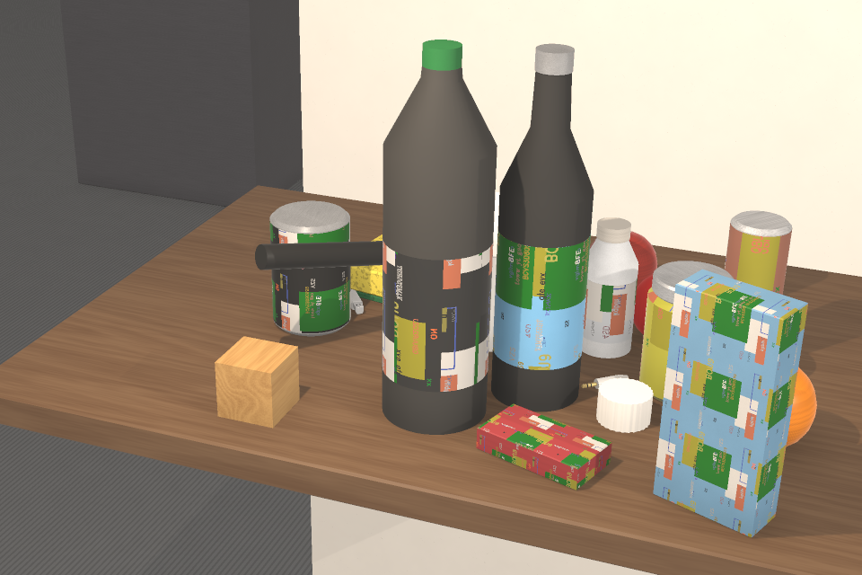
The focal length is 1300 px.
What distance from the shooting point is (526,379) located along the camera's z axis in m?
1.080

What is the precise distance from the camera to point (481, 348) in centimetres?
104.4

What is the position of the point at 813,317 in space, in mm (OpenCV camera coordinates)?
(374, 29, 1268)

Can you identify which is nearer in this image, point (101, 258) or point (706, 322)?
point (706, 322)

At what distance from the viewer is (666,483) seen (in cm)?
97.0

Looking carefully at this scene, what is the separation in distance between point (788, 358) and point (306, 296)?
47.1 cm

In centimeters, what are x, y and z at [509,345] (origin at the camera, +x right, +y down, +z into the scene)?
(6.5, 4.8, 107.7)

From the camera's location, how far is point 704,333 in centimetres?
90.5

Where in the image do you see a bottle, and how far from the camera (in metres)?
[542,251], 1.030 metres

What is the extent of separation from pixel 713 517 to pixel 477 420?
0.707 ft

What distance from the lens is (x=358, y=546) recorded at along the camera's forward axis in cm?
194.4

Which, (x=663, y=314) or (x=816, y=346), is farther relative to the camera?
(x=816, y=346)

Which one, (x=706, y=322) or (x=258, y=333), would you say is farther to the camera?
(x=258, y=333)

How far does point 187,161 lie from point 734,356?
3193mm

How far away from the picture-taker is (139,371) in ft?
3.750

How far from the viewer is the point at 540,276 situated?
1039mm

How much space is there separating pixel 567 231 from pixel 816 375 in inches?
11.79

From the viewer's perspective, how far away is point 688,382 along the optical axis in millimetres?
928
